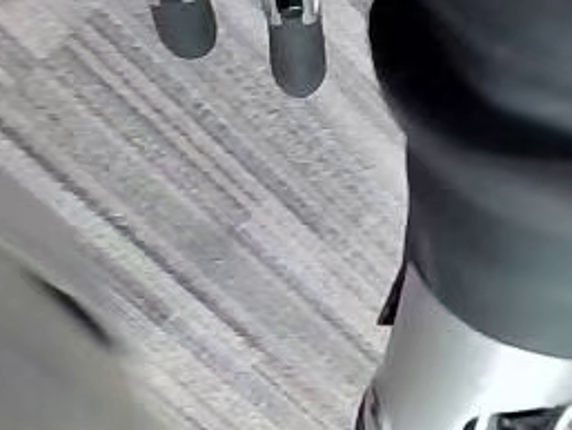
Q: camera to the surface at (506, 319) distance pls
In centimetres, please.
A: Around 8.2 cm
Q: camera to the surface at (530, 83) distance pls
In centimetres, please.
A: Around 6.1 cm
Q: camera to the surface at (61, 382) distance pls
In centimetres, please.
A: Around 16.1 cm
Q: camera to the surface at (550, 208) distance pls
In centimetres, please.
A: Around 6.7 cm
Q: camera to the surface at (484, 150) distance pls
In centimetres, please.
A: Around 6.7 cm
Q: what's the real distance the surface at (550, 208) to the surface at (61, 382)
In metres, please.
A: Around 0.126 m
